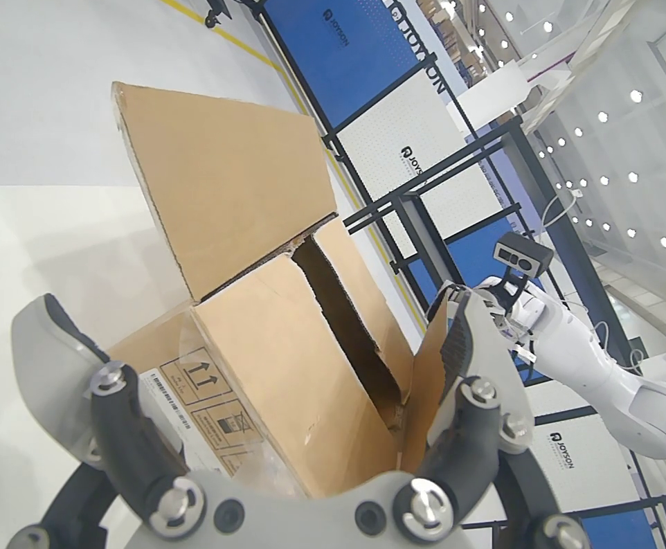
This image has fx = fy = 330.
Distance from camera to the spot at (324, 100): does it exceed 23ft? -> no
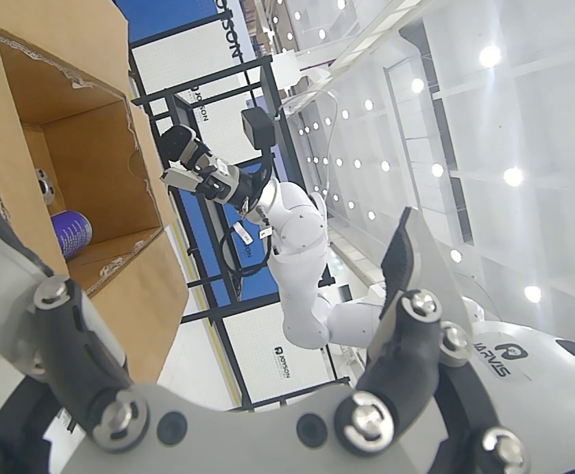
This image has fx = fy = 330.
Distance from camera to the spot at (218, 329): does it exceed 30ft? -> no
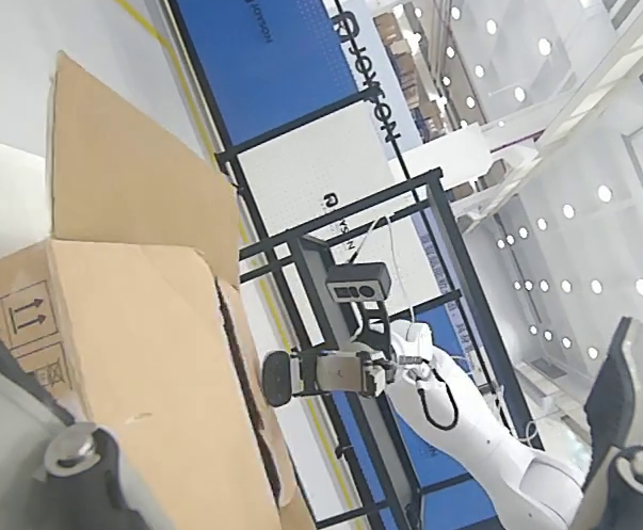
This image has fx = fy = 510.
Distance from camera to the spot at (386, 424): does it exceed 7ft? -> no
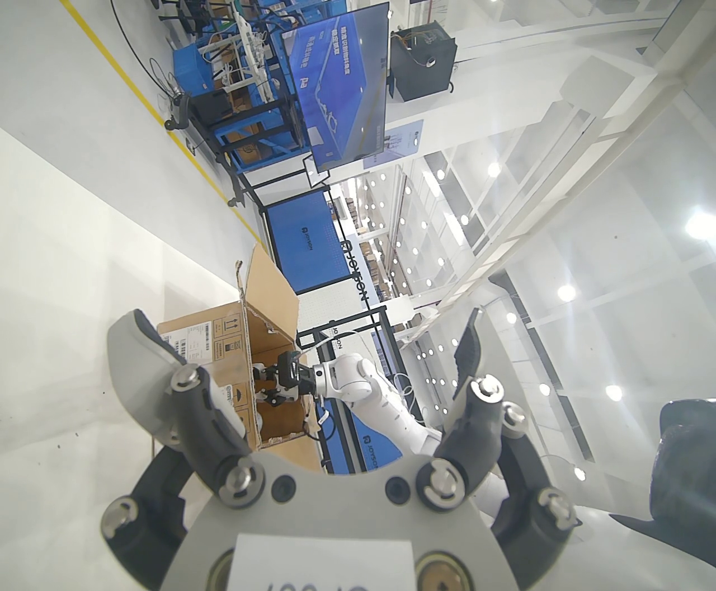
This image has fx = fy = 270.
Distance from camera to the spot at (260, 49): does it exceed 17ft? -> no
